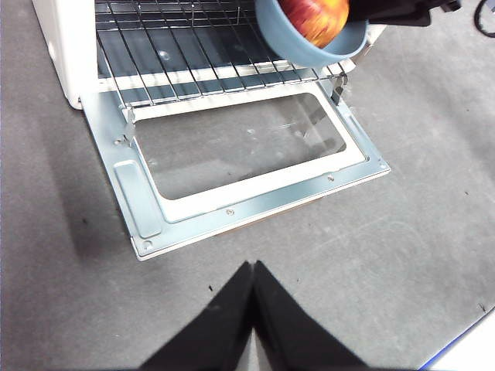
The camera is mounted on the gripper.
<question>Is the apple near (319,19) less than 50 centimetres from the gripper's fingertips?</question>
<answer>Yes</answer>
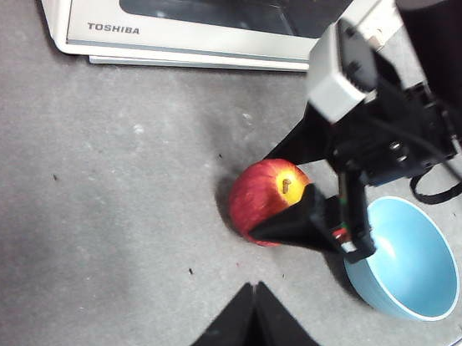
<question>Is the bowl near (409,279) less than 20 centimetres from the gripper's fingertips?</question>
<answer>No</answer>
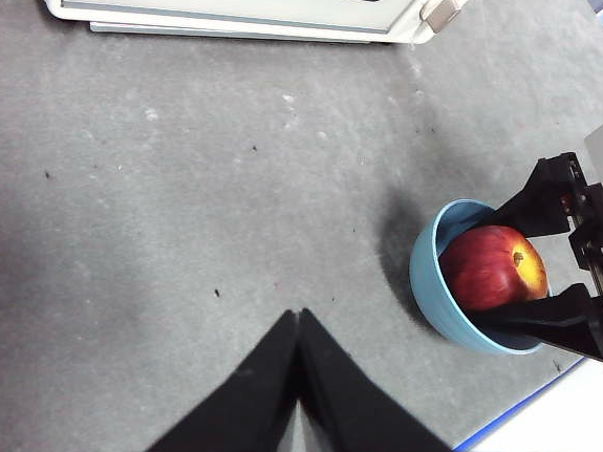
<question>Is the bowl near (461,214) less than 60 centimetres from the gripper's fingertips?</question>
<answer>Yes</answer>
